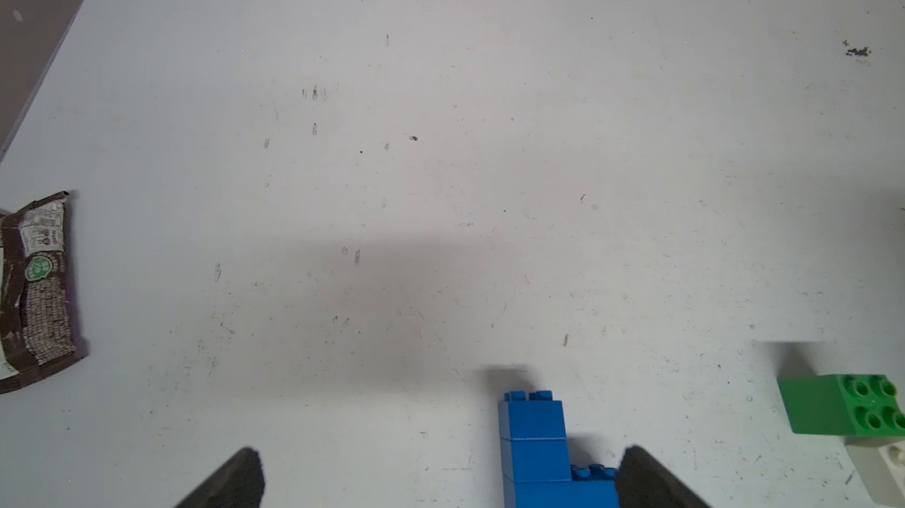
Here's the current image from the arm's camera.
Operator: Operator check: the brown snack wrapper at column 24, row 291 left or right of TCP? Tell me briefly.
Robot: Hmm, left.
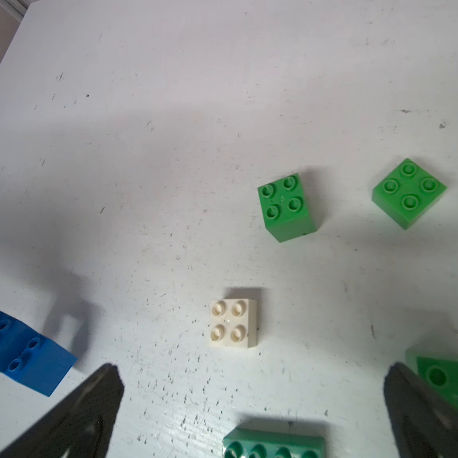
Operator: Operator check: the white brick left or right of TCP? Tell me briefly.
Robot: Hmm, left.
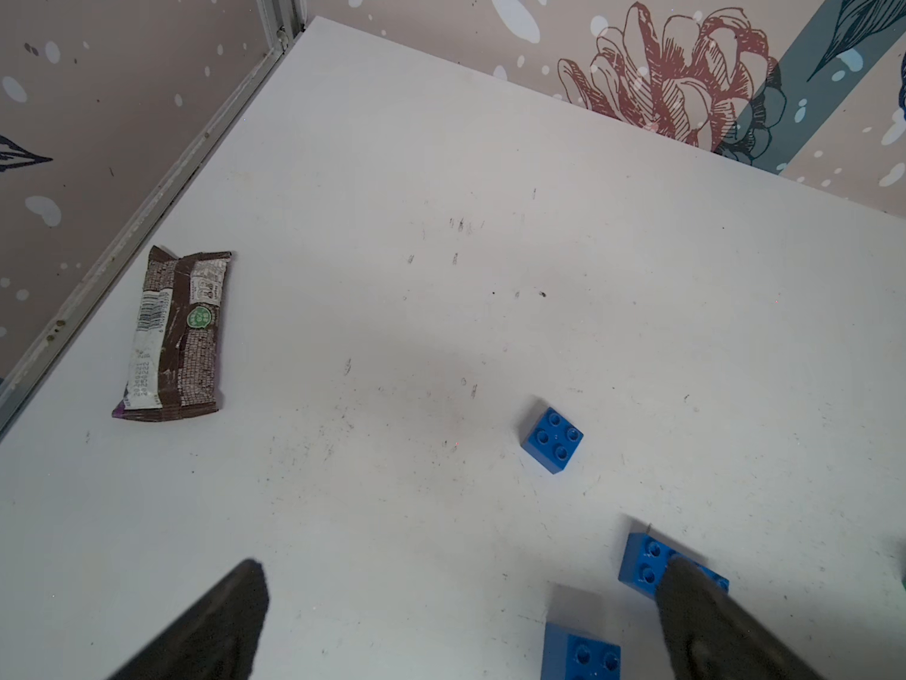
Operator: Operator check: the brown snack wrapper left or right of TCP? Tell me briefly.
Robot: Hmm, left.
